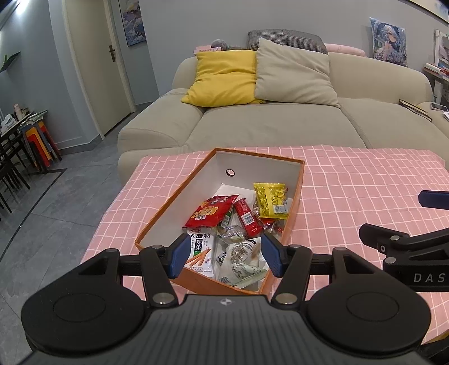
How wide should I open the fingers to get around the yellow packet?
6.0cm
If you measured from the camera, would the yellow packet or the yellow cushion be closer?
the yellow packet
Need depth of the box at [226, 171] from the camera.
53.0cm
